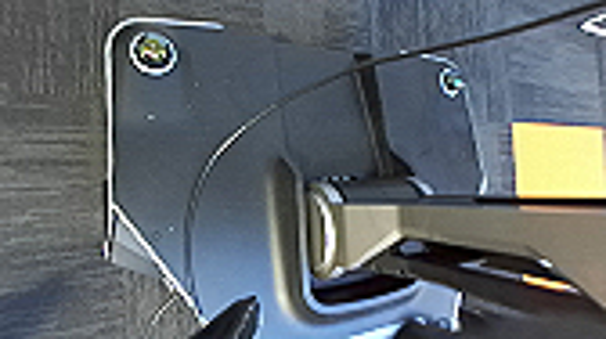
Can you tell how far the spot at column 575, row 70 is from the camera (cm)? 129 cm.
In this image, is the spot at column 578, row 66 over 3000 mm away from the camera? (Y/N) N.
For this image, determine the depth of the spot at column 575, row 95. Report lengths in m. 1.31 m.
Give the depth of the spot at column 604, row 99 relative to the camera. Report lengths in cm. 140 cm.
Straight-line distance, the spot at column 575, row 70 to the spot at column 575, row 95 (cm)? 10 cm.
